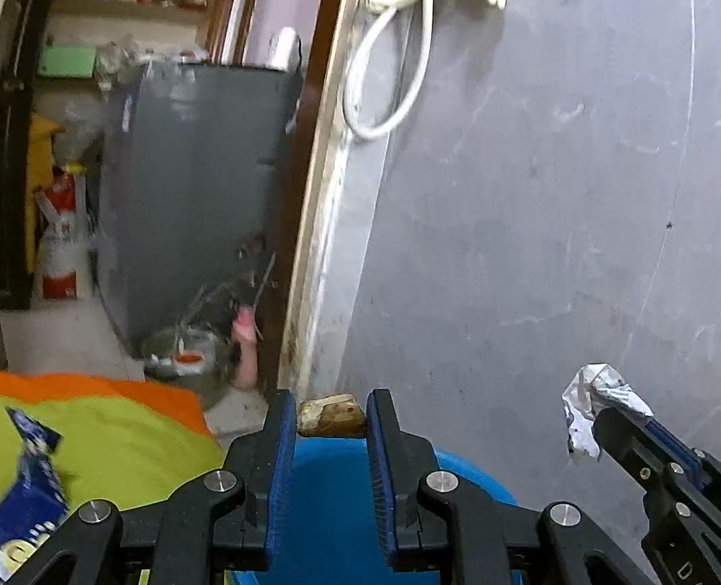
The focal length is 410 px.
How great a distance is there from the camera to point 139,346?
1.05 metres

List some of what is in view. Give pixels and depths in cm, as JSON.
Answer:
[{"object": "blue wrapper", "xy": [25, 506], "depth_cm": 15.4}, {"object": "grey fridge", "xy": [197, 194], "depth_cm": 102.2}, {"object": "grey wall", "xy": [627, 214], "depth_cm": 49.0}, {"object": "open doorway", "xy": [136, 147], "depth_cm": 86.2}]

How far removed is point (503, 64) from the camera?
24.34 inches

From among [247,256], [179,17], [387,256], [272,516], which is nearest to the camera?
[272,516]

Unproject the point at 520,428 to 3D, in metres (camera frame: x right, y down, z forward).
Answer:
(0.278, 0.231, 0.644)

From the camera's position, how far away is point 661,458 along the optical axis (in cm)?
11.7

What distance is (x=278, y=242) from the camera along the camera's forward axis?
0.97 meters

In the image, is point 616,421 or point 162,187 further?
point 162,187

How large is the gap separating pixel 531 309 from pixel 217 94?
2.974 feet

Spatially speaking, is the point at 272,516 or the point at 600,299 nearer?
the point at 272,516

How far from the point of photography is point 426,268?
0.80 meters

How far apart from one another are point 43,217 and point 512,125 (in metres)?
1.53

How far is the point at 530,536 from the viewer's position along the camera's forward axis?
0.06 metres

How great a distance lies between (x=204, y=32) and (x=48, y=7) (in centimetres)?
83.6

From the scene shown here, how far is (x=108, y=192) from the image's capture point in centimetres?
107.7

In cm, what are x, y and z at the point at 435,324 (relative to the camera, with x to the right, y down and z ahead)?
(14.6, 6.1, 79.4)

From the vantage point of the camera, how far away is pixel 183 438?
287 mm

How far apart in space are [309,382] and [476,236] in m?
0.56
